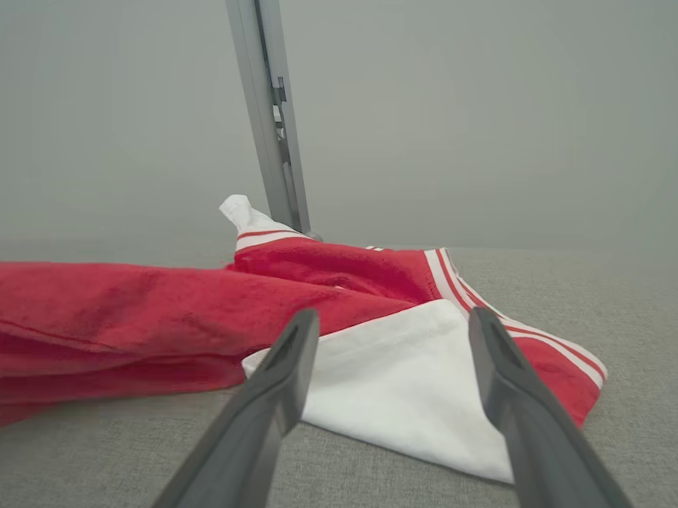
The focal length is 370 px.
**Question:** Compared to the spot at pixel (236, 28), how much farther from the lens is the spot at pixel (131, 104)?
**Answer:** Just about 95mm.

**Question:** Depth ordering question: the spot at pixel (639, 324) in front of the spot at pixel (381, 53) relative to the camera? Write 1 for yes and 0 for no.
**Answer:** 1

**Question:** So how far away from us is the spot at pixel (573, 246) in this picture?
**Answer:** Somewhere near 598mm.

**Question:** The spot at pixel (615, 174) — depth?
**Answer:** Its depth is about 523mm.

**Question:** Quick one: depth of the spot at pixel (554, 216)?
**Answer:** Somewhere near 583mm.

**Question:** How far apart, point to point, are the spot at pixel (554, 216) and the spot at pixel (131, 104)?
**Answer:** Around 728mm.

